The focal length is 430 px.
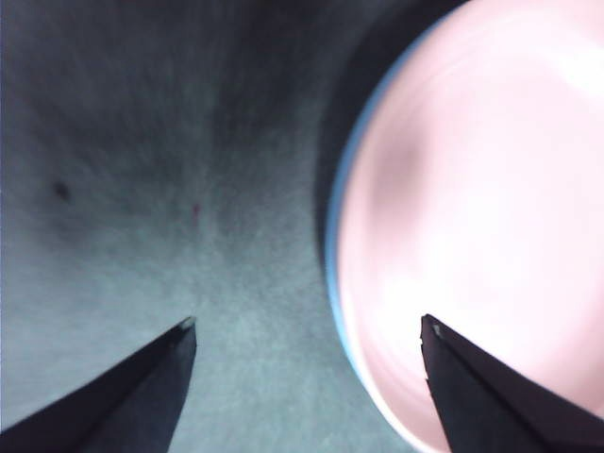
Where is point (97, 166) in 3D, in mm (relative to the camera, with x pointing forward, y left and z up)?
(145, 71, 20)

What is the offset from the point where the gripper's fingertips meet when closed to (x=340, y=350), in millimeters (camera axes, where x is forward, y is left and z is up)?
(66, -13, -25)

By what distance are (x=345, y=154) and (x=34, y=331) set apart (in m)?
0.13

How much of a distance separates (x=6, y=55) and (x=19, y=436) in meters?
0.12

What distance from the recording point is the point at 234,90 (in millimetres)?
156

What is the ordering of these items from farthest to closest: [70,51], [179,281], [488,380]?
[179,281]
[70,51]
[488,380]

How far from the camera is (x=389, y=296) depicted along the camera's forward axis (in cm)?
18.5

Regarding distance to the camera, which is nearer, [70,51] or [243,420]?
[70,51]

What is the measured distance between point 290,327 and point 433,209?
0.264 ft

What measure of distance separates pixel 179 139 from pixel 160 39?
33mm

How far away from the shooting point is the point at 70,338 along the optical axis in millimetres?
150

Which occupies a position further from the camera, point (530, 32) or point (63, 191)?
point (530, 32)

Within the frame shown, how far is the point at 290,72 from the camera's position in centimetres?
16.2

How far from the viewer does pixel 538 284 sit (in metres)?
0.22

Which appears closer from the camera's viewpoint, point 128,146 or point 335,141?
point 128,146

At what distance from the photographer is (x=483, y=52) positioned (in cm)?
17.2

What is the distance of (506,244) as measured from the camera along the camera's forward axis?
0.675ft

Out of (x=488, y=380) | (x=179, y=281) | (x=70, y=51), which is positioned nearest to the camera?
(x=488, y=380)

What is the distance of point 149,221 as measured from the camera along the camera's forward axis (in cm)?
15.3

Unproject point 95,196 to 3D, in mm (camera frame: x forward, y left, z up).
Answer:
(146, 72, 10)

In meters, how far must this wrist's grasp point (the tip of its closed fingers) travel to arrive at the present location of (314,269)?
0.06

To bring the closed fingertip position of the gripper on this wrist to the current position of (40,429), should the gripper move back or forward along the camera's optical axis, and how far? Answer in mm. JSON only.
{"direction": "back", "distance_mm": 51}

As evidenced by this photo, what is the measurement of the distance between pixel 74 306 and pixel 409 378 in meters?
0.13

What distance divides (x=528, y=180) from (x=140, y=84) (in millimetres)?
173

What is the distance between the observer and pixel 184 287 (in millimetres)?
161

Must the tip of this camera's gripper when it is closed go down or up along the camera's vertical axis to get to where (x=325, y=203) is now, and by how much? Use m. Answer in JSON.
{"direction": "up", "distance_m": 0.039}

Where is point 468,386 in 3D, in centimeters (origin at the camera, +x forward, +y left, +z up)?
(9.0, -3.3, -3.3)
